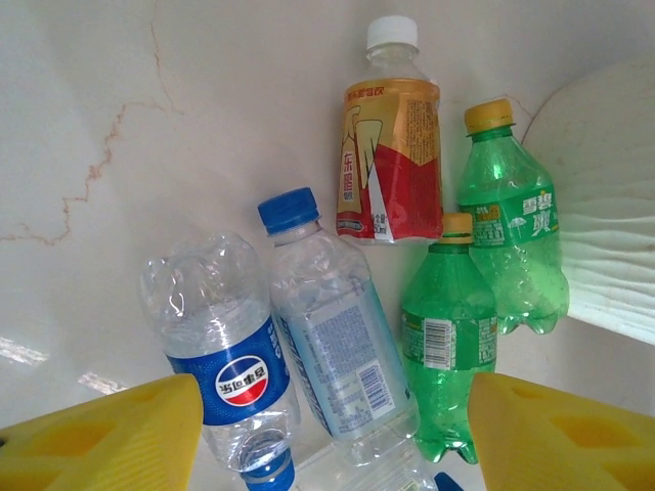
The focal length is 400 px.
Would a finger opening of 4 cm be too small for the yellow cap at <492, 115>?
no
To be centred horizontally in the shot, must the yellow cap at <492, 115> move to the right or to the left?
left
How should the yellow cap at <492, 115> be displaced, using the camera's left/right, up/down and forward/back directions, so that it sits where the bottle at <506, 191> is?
right by 0.7 cm, down by 5.1 cm, back by 0.3 cm
